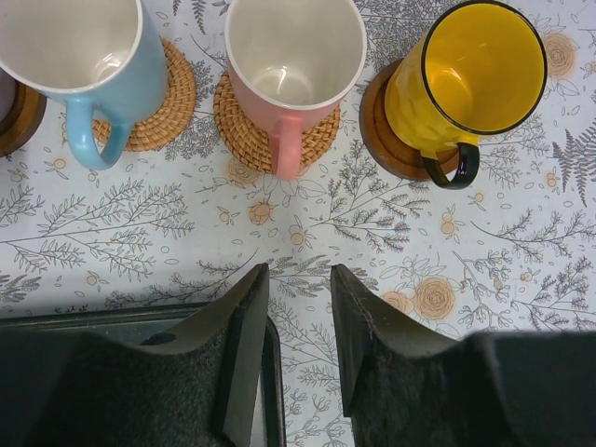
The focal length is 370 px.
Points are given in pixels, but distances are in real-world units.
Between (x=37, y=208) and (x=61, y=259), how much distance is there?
0.045 m

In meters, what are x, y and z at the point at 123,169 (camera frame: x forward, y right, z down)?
(0.295, -0.145, -0.047)

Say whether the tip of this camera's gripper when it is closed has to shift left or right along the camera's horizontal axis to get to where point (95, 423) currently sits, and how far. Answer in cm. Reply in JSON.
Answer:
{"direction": "left", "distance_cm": 1.8}

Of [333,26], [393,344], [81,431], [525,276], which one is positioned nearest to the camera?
[81,431]

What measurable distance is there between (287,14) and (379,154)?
0.133 meters

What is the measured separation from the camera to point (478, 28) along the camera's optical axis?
0.832 ft

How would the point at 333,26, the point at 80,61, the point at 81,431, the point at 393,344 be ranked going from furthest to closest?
1. the point at 80,61
2. the point at 333,26
3. the point at 393,344
4. the point at 81,431

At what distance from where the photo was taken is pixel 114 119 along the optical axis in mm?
241

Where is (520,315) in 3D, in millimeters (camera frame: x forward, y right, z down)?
(340, 206, 82)

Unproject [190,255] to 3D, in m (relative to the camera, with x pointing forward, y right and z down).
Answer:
(0.301, -0.092, 0.023)

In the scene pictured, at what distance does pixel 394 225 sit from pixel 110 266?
24.2 cm

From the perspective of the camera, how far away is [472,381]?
0.111 ft

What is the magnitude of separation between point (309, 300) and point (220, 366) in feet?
0.827

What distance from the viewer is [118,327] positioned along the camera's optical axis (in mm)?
292

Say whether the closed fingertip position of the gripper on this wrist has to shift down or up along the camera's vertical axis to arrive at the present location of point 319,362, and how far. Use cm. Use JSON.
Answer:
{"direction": "down", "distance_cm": 9.8}

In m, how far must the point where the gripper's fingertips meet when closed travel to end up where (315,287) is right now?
0.169

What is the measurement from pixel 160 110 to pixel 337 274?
232 millimetres

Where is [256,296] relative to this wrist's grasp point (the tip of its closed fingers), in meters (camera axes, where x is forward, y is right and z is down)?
(-0.039, -0.013, 0.002)

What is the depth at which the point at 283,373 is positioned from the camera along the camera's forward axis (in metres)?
0.310

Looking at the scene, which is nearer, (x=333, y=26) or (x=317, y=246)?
(x=333, y=26)

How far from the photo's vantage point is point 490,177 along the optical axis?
338 millimetres

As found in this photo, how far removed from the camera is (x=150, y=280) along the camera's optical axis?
0.973 ft

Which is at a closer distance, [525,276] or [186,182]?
[186,182]

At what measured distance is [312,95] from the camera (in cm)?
30.0

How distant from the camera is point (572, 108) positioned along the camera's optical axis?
0.351 m

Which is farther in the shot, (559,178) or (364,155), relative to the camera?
(559,178)

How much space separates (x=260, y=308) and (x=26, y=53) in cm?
20.9
